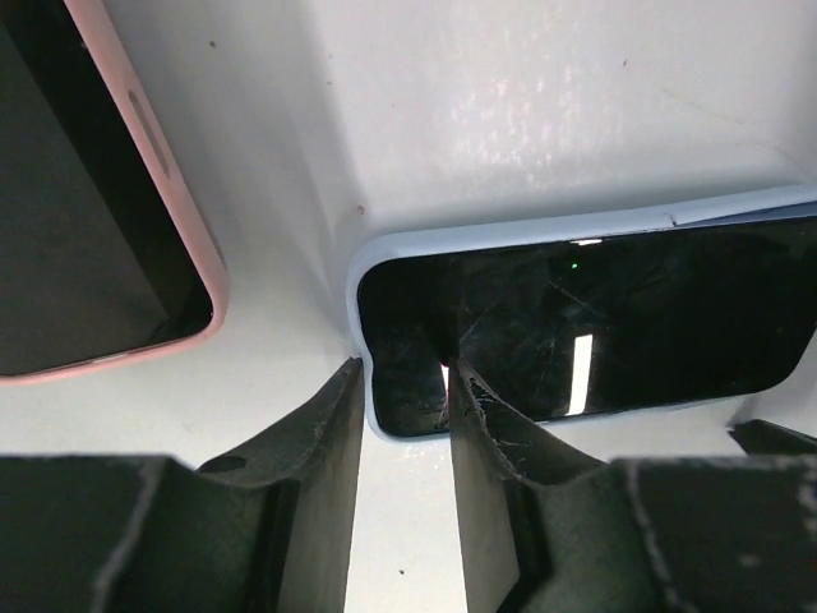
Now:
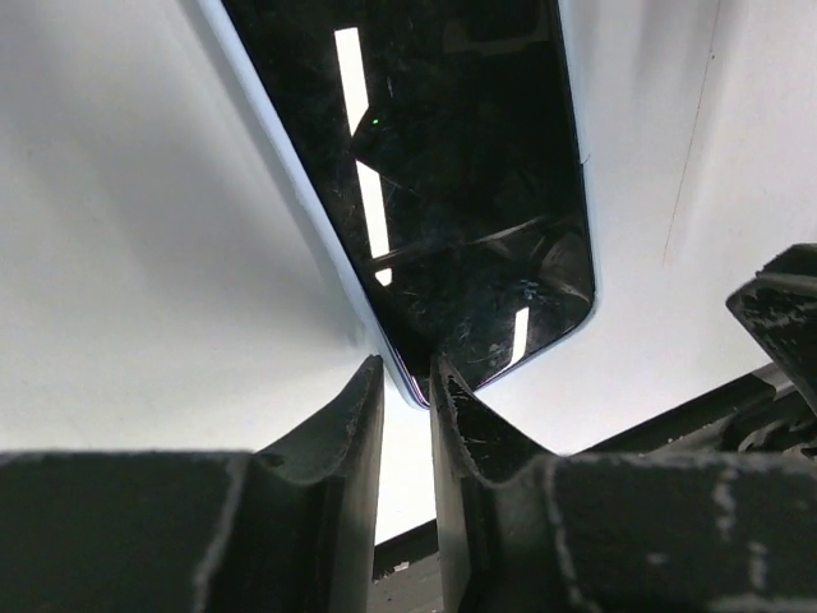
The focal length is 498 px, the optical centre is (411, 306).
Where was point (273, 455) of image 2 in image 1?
on the gripper
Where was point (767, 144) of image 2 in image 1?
out of view
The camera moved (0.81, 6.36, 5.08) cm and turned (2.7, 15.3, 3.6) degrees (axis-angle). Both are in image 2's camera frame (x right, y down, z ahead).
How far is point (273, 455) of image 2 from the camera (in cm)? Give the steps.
Match in image 1: it moves with the camera, so can't triangulate
Estimated depth: about 7.6 cm
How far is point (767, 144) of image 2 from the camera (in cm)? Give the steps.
Match in image 1: out of view, so can't triangulate
Estimated depth: about 18.2 cm
